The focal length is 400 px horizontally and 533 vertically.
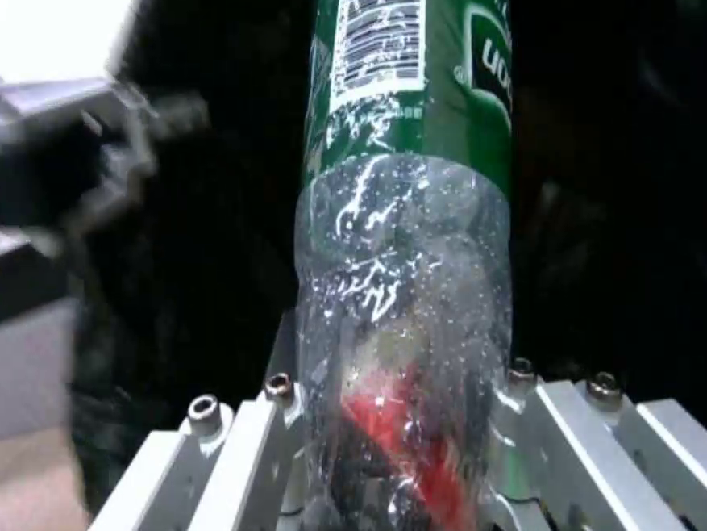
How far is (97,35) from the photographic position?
0.417 m

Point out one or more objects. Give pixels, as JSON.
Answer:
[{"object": "clear bottle", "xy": [403, 292]}]

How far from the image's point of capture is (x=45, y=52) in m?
0.417

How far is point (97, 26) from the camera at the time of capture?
41.5 cm

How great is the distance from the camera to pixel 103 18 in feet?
1.364
